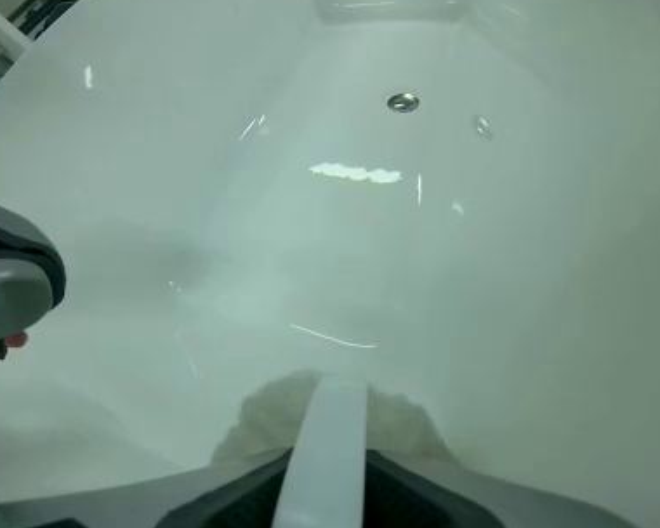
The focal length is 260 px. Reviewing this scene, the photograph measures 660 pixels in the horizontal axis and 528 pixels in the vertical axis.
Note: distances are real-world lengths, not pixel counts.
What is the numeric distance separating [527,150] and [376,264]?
1.200ft

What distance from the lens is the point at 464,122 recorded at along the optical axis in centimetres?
46.8

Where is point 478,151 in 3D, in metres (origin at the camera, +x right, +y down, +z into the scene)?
(0.262, -0.212, 0.435)

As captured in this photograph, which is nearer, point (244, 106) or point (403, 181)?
point (403, 181)

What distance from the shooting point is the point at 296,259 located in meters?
0.442

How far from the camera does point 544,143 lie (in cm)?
41.0

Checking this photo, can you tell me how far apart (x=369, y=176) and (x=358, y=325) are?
0.269 meters

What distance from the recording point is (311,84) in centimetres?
64.2

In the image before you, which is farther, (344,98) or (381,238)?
(344,98)

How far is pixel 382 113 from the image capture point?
53.3cm

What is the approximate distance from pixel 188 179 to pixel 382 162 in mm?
390

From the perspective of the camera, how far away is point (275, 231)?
0.476m

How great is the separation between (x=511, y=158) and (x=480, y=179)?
0.086 meters

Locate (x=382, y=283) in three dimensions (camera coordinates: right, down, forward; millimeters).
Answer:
(78, 29, 385)

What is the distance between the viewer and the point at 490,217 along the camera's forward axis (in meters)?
0.381

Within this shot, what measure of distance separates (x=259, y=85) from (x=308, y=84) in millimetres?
129

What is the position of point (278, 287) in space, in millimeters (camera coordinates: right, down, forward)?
(-84, 37, 427)

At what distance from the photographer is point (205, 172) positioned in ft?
1.794

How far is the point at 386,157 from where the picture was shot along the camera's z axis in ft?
1.578
